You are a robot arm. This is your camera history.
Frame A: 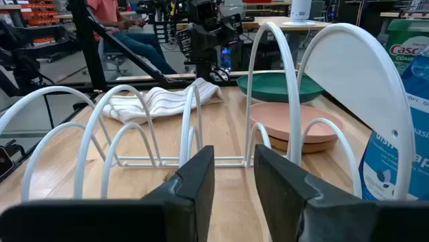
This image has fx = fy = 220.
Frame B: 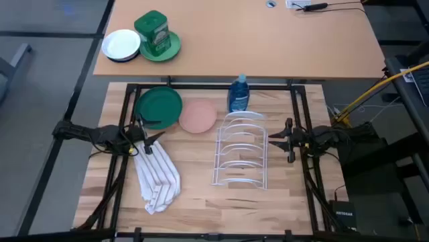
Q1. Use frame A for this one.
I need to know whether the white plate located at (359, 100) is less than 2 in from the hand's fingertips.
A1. No.

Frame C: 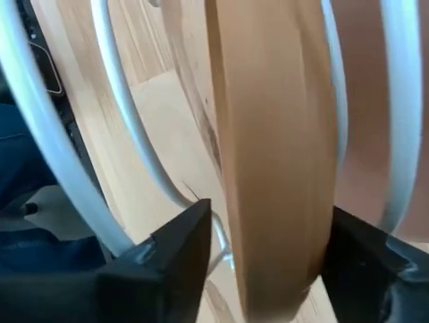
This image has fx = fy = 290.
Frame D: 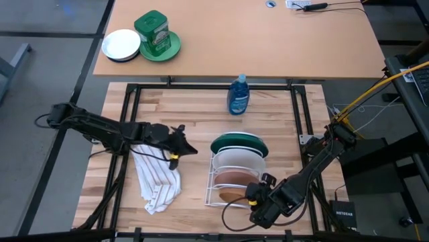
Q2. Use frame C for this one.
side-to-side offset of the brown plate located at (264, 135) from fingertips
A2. Left: 0.2 in.

